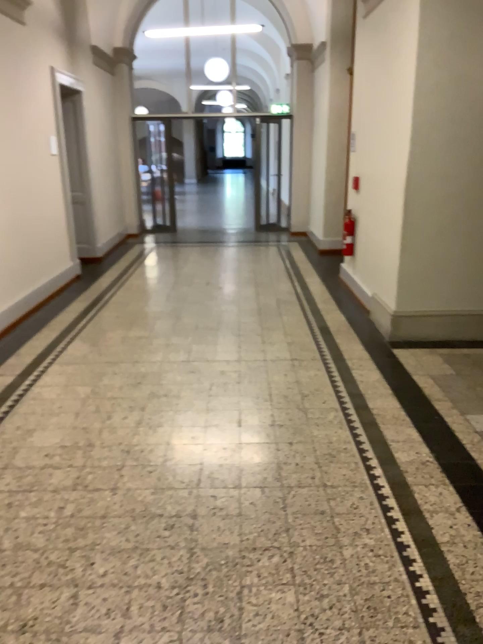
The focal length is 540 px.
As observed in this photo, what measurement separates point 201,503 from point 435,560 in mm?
1009

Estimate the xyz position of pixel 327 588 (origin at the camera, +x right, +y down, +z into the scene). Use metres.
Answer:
(0.32, 1.01, 2.00)

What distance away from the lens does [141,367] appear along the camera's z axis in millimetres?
3996

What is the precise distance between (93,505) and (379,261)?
3283 mm

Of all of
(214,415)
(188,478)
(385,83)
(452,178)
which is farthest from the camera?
(385,83)

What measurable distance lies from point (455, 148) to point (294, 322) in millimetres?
1933

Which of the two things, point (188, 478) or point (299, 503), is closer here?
point (299, 503)

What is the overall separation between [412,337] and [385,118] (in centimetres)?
189

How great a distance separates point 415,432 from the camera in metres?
3.05

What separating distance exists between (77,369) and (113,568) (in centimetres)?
207

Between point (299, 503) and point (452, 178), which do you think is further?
point (452, 178)

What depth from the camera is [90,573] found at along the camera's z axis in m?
2.07

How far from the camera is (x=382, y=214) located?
4672 mm

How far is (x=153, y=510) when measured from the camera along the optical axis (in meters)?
2.42

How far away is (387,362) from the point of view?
407cm

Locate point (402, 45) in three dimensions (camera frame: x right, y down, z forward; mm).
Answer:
(1231, -2049, 4117)

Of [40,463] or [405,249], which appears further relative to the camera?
[405,249]

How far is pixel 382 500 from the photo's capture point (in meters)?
2.46

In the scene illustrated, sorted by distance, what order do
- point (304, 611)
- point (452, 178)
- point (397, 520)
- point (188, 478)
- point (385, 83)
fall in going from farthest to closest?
1. point (385, 83)
2. point (452, 178)
3. point (188, 478)
4. point (397, 520)
5. point (304, 611)

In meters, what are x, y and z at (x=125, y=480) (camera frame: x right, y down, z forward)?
(-0.56, 0.81, 2.64)

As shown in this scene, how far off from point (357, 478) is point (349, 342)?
190 centimetres

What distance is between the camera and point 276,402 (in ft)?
11.3

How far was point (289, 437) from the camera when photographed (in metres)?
3.02
